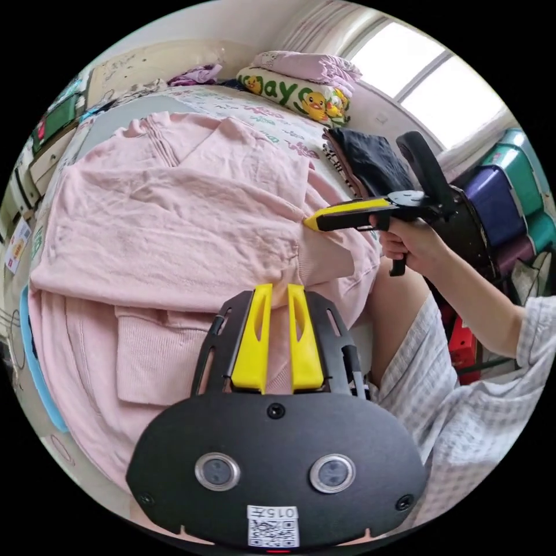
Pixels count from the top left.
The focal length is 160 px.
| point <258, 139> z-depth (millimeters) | 306 |
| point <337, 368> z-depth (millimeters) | 64 |
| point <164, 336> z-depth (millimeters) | 132 |
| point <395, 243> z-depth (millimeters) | 185 |
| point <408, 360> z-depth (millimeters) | 246 |
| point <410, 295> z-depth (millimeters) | 304 |
